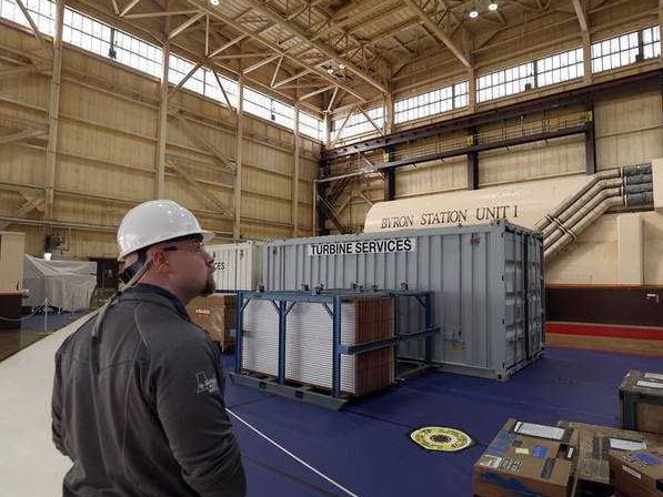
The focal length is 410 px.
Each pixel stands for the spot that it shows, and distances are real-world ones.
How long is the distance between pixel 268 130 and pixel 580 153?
17317 millimetres

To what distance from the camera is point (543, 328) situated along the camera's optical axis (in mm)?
8721

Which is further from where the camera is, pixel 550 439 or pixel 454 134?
pixel 454 134

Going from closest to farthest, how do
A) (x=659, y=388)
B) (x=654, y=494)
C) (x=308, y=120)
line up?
1. (x=654, y=494)
2. (x=659, y=388)
3. (x=308, y=120)

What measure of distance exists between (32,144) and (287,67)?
13.8 metres

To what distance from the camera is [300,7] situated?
60.4ft

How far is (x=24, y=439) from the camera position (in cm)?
495

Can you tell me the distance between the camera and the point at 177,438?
144 cm

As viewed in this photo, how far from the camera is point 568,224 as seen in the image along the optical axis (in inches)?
437

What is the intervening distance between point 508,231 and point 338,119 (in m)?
22.5

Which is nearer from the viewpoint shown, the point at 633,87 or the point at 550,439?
the point at 550,439

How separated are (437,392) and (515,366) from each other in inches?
81.4

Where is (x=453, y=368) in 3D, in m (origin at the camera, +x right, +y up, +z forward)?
(2.34, -2.29, 7.49)

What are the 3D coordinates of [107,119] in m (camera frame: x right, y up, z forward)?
(-9.84, 5.74, 19.38)

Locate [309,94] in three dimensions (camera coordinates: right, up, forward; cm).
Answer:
(-122, 924, 2494)

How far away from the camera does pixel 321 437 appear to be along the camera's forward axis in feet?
15.3

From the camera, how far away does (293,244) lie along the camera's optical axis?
10.5 m

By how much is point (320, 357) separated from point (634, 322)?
8535 millimetres

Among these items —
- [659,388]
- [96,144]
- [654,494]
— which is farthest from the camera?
[96,144]

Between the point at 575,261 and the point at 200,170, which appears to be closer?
the point at 575,261

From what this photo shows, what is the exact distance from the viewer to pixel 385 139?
23112mm

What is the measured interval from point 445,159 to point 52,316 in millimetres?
18885

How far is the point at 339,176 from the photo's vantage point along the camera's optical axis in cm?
2587
